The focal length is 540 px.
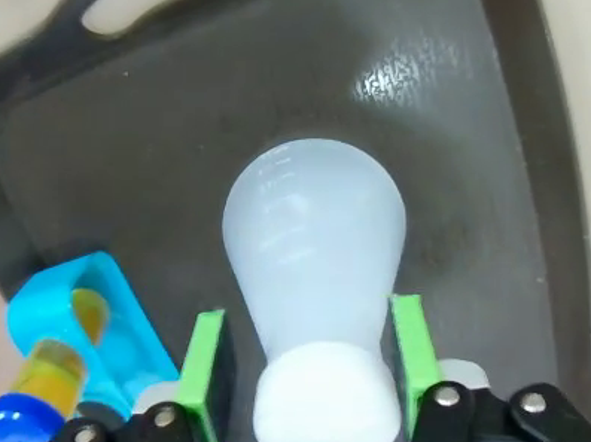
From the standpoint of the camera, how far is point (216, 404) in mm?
117

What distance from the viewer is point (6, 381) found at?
0.311 metres

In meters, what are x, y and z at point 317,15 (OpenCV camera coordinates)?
(0.010, -0.089, 0.223)

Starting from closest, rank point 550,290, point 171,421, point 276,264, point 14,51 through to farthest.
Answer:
point 171,421, point 276,264, point 14,51, point 550,290

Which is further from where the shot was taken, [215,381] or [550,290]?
[550,290]

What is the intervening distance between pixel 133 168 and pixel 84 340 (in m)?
0.084

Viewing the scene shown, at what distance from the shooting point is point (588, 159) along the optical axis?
0.252 meters

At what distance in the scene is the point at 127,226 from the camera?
0.858 ft

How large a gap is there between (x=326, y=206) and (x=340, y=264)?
3.4 cm

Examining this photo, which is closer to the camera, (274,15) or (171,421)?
(171,421)

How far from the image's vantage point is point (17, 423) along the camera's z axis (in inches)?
6.76

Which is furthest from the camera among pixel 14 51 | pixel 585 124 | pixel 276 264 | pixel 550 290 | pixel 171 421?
pixel 550 290

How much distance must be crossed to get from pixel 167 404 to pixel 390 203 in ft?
0.451

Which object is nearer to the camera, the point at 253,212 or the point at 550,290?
the point at 253,212

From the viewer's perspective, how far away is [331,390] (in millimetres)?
116

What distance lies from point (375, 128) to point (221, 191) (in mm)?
78

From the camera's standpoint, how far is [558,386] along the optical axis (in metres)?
0.302

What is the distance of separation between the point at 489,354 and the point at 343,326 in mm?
196

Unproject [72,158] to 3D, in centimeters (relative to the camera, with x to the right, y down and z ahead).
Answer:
(-10.9, -3.0, 24.8)

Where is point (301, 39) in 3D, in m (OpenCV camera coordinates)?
(0.003, -0.079, 0.227)

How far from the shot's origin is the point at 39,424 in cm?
17.4

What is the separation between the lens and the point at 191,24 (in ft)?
0.734

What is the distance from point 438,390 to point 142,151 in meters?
0.188
